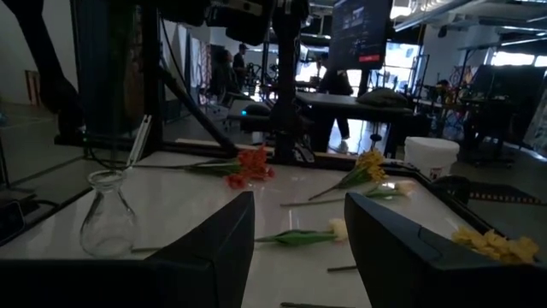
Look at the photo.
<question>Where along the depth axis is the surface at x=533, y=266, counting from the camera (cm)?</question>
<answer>3.7</answer>
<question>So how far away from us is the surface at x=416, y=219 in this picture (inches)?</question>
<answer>21.1</answer>
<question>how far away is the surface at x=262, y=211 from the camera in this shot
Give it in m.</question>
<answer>0.510</answer>
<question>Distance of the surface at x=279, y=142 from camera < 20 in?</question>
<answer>No</answer>
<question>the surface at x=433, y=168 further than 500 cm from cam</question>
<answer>No</answer>
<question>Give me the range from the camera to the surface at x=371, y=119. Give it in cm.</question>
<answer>118.4</answer>
